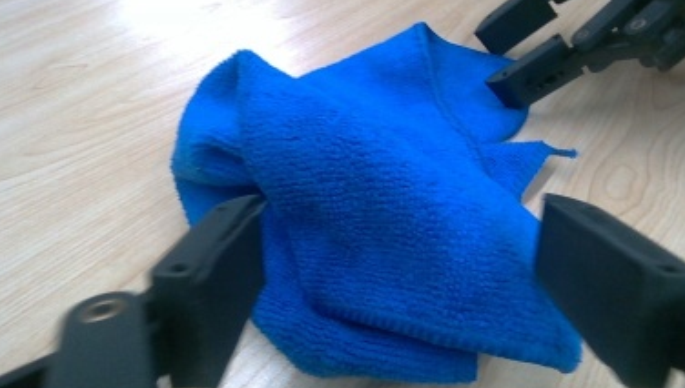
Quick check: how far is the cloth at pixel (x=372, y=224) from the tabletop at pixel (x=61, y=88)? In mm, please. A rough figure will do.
about 228mm

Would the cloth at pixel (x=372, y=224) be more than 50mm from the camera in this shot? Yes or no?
yes

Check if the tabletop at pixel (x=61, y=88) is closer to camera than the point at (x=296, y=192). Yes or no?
no

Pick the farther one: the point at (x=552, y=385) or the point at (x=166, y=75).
the point at (x=166, y=75)

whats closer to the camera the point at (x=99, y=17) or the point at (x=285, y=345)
the point at (x=285, y=345)

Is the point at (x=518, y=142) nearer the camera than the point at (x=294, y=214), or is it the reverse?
the point at (x=294, y=214)

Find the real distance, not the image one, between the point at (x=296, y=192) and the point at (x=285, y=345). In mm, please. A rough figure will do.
about 43mm

